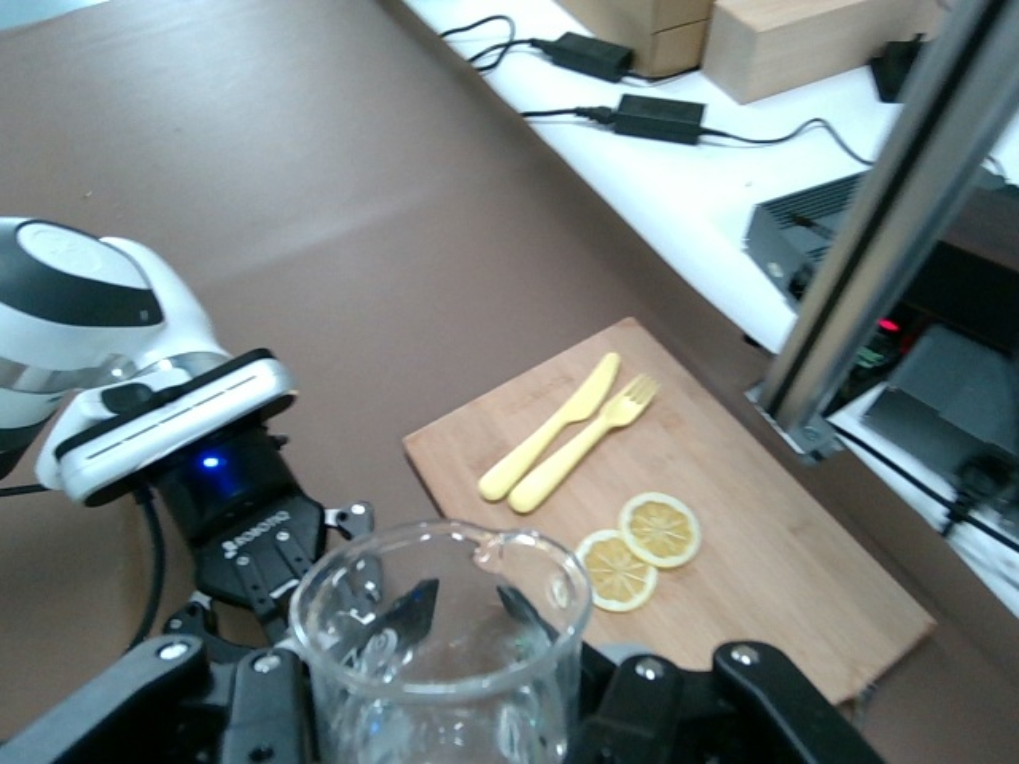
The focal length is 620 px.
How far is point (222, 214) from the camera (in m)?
0.71
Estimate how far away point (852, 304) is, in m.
0.38
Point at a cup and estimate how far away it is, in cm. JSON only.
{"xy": [437, 627], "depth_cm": 14.8}
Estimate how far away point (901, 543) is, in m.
0.45
